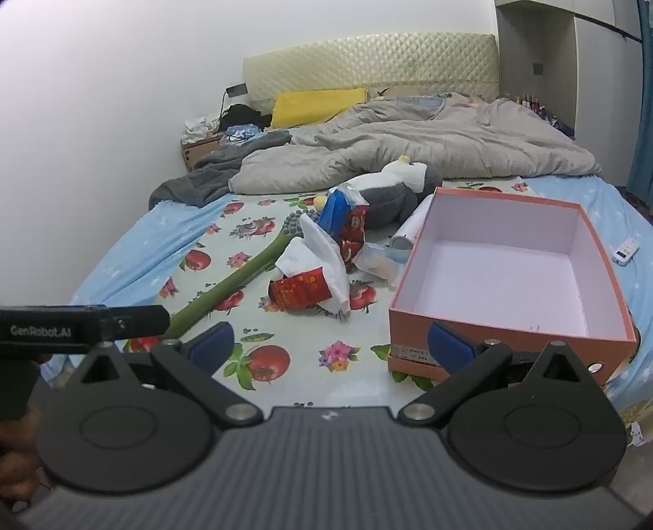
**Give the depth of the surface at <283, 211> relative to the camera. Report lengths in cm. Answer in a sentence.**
From the viewpoint of this photo, the surface at <283, 211> is 81.4 centimeters away.

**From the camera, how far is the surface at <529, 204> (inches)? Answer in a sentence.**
In camera coordinates, the surface at <529, 204> has a depth of 18.8 inches.

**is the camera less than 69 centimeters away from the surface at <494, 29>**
No

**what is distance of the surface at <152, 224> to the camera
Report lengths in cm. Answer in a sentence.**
In this image, the depth of the surface at <152, 224> is roughly 93.0 centimeters.

